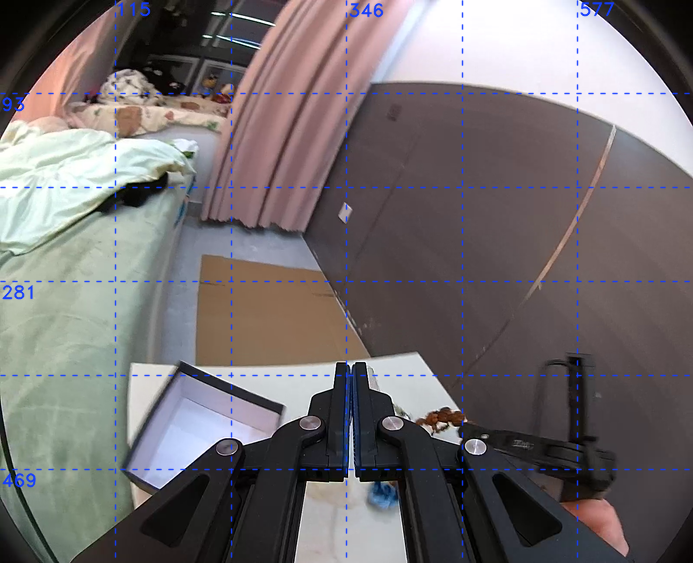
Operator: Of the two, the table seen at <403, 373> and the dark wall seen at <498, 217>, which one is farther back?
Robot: The dark wall
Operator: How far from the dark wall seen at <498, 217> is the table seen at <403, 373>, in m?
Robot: 0.578 meters
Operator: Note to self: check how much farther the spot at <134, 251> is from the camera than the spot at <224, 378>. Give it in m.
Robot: 0.087 meters
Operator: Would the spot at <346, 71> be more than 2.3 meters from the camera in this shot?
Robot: No
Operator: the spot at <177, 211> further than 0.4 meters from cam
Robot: Yes
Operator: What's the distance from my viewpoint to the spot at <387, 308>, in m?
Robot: 1.050 meters
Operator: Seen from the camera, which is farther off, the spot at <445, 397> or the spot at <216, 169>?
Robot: The spot at <216, 169>
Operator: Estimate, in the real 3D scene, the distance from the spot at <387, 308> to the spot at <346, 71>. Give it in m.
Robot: 1.347 meters
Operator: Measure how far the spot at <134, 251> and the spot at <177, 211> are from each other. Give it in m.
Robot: 0.447 meters
